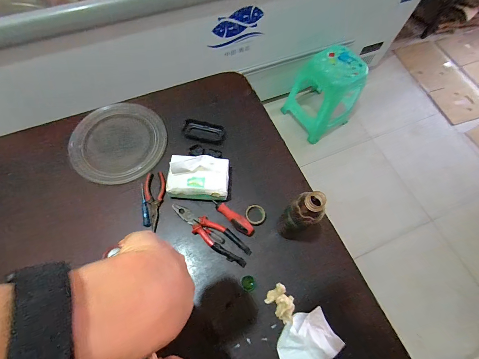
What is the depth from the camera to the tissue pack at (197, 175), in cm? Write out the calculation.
Edge pixels: (166, 177), (229, 177)
Physical span parallel to the image plane ~ 14.5 cm
Apparent span = 229 - 166 = 63 px
Focal length ~ 250 px
Distance from the camera = focal length * physical span / apparent span = 250 * 14.5 / 63 = 57.5 cm
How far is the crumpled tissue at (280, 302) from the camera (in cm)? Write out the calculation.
Edge pixels: (268, 291), (292, 321)
Physical span parallel to the image plane ~ 8.0 cm
Apparent span = sqrt((292 - 268)**2 + (321 - 291)**2) = 38 px
Distance from the camera = focal length * physical span / apparent span = 250 * 8.0 / 38 = 52.6 cm
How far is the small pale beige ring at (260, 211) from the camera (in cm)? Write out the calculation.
Edge pixels: (255, 204), (255, 225)
Physical span parallel to the image plane ~ 5.2 cm
Apparent span = 225 - 204 = 21 px
Distance from the camera = focal length * physical span / apparent span = 250 * 5.2 / 21 = 61.9 cm
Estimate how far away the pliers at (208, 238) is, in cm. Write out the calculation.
Edge pixels: (174, 210), (245, 261)
Physical span parallel to the image plane ~ 20.3 cm
Apparent span = sqrt((245 - 174)**2 + (261 - 210)**2) = 87 px
Distance from the camera = focal length * physical span / apparent span = 250 * 20.3 / 87 = 58.3 cm
